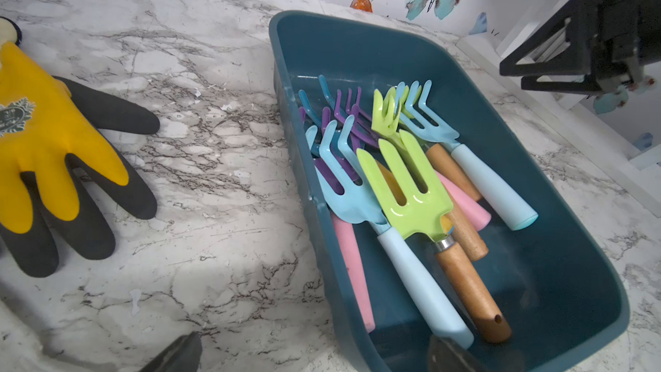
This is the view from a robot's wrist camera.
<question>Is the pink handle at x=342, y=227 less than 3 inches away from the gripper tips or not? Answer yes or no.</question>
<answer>no</answer>
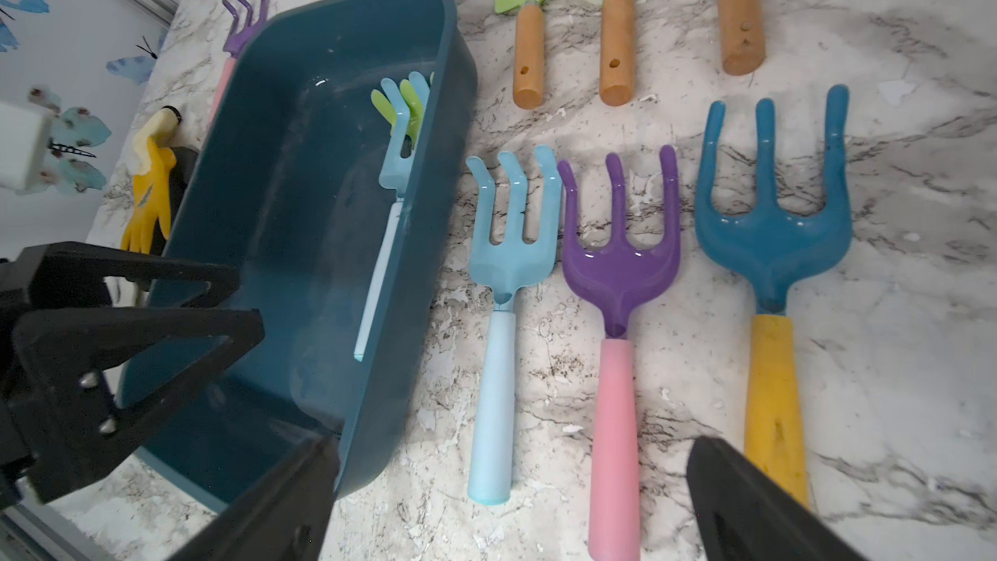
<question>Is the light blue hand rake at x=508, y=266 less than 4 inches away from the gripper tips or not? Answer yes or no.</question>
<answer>no</answer>
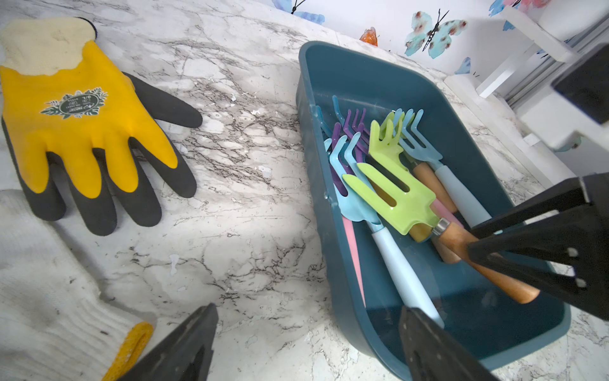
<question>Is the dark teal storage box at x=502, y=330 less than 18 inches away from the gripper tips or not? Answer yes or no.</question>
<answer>yes</answer>
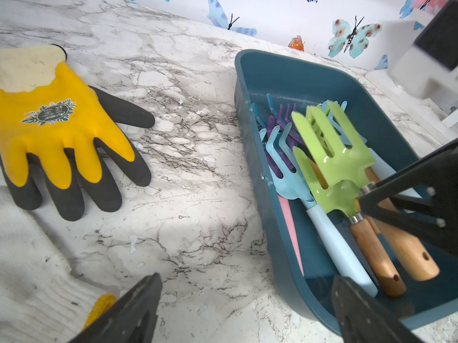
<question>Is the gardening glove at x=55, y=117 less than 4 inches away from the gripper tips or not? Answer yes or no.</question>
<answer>no</answer>
